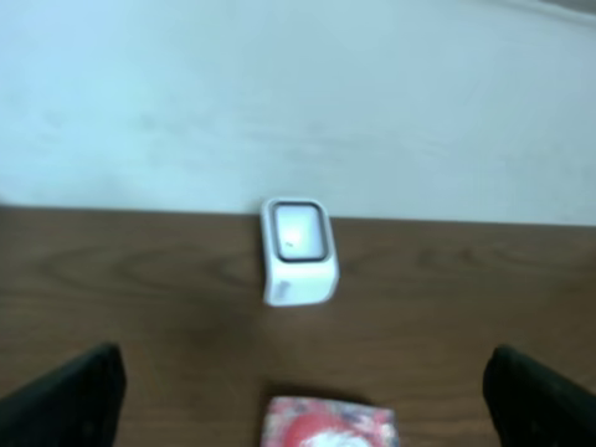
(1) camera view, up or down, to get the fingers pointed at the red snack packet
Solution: down
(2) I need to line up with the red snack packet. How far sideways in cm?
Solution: right: 0.5
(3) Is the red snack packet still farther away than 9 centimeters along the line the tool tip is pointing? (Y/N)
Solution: Y
